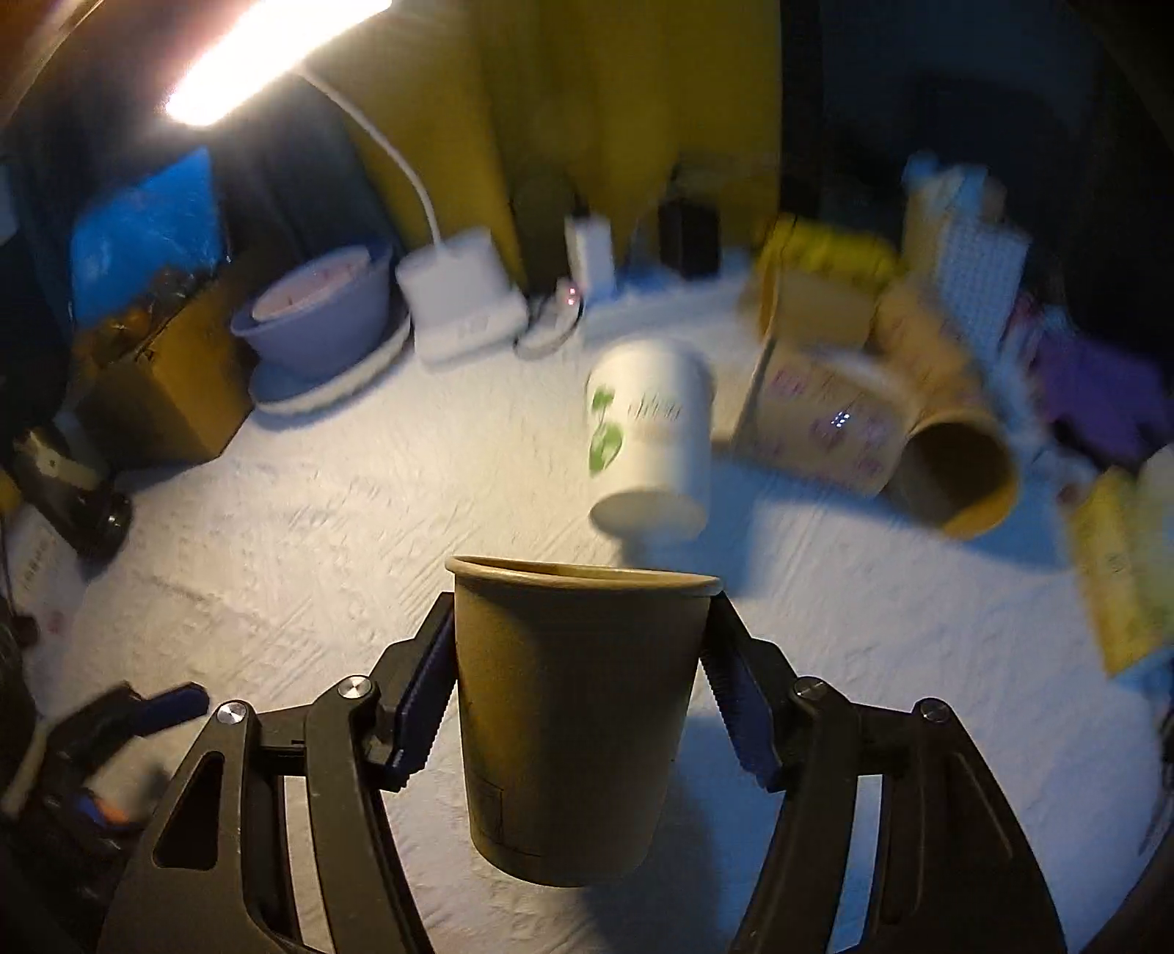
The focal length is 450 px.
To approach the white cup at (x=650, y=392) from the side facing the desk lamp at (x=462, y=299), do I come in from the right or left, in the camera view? Left
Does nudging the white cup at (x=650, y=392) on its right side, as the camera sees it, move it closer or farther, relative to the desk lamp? Closer
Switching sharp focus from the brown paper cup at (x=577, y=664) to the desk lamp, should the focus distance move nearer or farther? Farther
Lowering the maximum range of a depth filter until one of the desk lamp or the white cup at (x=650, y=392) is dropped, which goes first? The desk lamp
